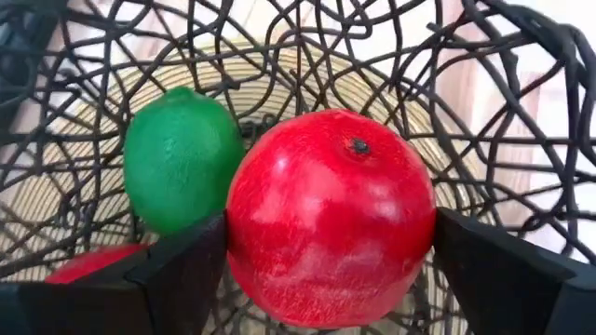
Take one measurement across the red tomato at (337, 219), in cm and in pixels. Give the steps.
True size ~ 6.9 cm
Opposite edges: (228, 219), (434, 219)
Size in the image = 434 - 228 = 206 px
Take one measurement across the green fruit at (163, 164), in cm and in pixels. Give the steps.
True size ~ 6.6 cm
Opposite edges: (124, 183), (236, 131)
Size in the image = sqrt((236 - 124)**2 + (183 - 131)**2) = 123 px
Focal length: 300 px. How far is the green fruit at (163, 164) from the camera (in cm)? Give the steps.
Depth = focal length * true size / size in the image = 300 * 6.6 / 123 = 16.1 cm
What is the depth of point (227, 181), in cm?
16.1
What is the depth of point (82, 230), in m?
0.194
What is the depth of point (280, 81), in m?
0.205
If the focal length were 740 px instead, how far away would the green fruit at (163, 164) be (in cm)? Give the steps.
Depth = focal length * true size / size in the image = 740 * 6.6 / 123 = 39.7 cm
